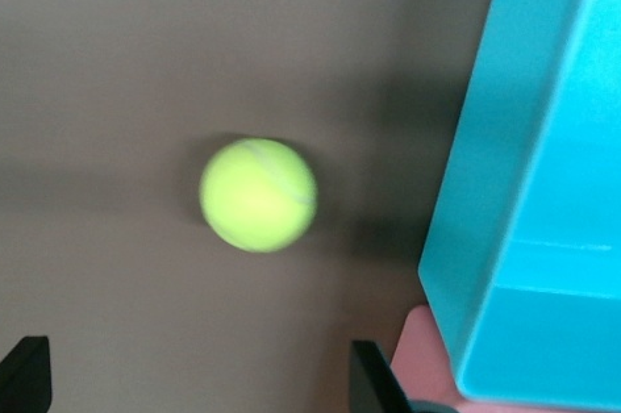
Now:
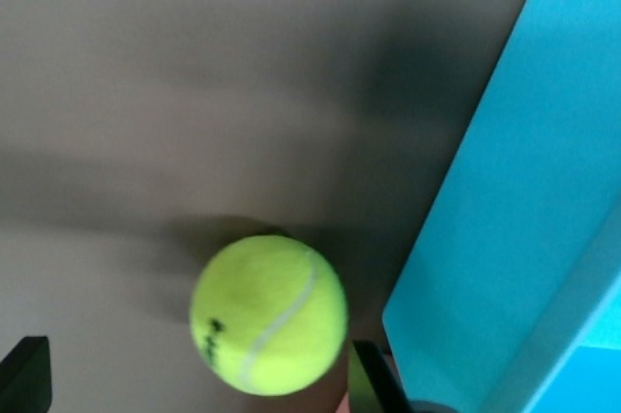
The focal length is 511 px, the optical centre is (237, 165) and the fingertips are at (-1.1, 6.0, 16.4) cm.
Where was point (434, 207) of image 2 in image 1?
[441, 192]
